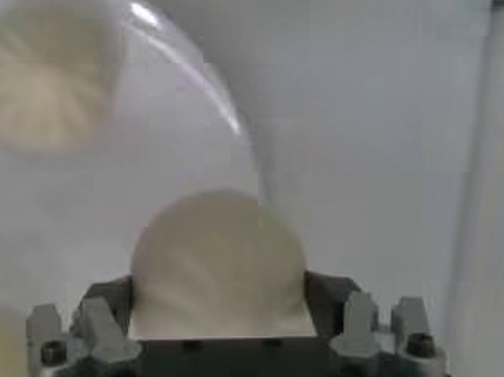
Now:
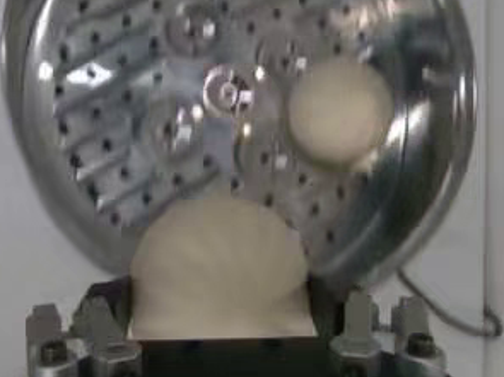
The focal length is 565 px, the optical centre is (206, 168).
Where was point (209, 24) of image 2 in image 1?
out of view
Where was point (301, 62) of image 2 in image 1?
out of view
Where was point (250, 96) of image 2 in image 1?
out of view
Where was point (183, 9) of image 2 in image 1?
out of view
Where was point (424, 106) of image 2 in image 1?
out of view
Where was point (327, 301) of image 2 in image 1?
on the gripper
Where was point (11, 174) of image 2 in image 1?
out of view
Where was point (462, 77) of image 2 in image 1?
out of view
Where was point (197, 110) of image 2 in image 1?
out of view
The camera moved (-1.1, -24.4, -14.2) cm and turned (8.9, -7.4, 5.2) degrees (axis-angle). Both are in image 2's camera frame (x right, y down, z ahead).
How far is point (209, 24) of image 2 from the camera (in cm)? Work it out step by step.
In image 1: out of view, so can't triangulate
Depth ≈ 41.2 cm
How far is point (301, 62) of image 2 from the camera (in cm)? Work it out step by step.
In image 1: out of view, so can't triangulate
Depth ≈ 42.0 cm
